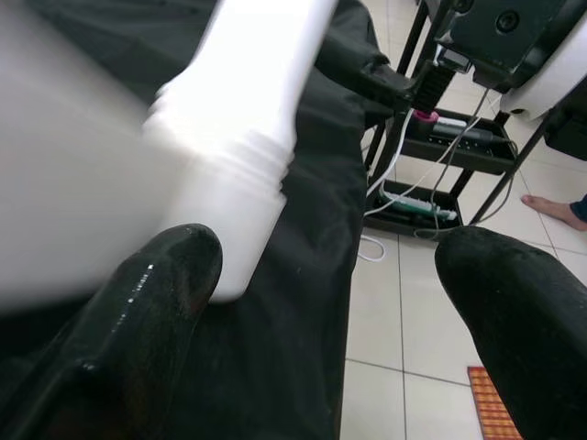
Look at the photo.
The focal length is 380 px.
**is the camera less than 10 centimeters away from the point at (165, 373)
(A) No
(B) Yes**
B

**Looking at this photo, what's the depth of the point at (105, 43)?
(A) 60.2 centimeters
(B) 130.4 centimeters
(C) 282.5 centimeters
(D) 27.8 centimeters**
D

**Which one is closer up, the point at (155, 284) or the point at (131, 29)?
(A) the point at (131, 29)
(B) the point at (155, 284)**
B

